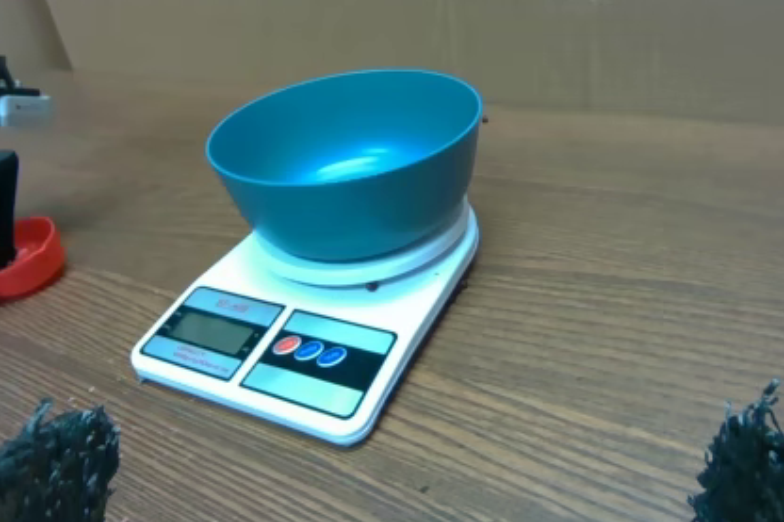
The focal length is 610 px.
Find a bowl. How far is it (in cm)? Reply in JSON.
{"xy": [340, 157], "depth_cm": 45.2}
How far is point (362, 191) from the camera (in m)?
0.31
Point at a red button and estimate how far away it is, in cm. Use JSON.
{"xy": [291, 343], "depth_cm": 33.1}
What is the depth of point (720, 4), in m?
0.52
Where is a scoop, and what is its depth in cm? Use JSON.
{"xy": [38, 262], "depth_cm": 43.1}
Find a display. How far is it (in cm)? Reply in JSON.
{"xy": [215, 334], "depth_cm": 34.7}
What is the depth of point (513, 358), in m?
0.33
